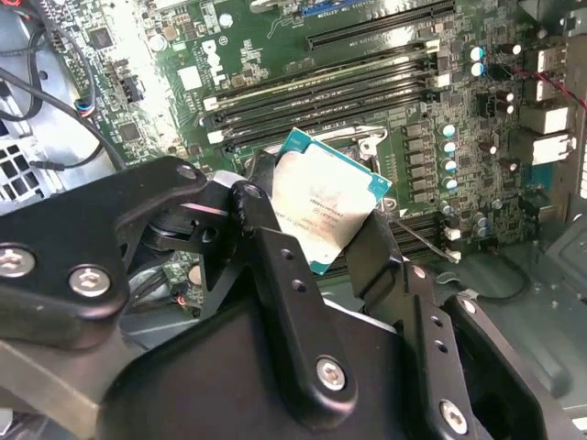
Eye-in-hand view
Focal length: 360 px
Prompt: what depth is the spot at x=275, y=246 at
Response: 3.5 inches

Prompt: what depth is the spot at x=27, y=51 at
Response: 8.6 inches

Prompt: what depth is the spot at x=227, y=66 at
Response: 9.2 inches

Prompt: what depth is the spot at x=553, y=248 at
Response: 9.6 inches

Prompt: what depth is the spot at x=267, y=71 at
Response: 9.3 inches

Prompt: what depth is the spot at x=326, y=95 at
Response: 9.5 inches

